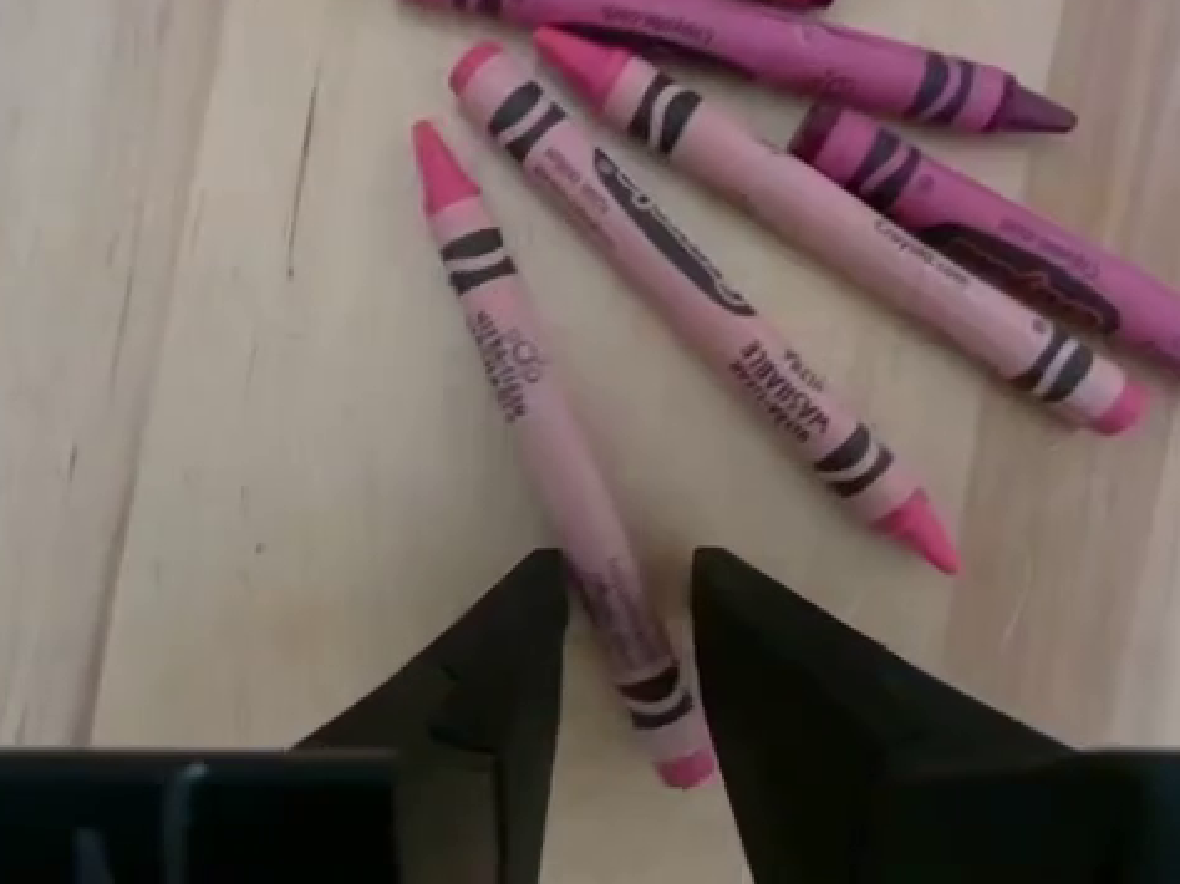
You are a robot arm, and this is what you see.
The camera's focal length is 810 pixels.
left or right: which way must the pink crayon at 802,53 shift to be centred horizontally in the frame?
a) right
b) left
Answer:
b) left
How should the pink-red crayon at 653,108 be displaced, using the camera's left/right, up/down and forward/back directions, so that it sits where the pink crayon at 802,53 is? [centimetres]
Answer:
Right by 1.9 centimetres; up by 0.6 centimetres; back by 0.1 centimetres.
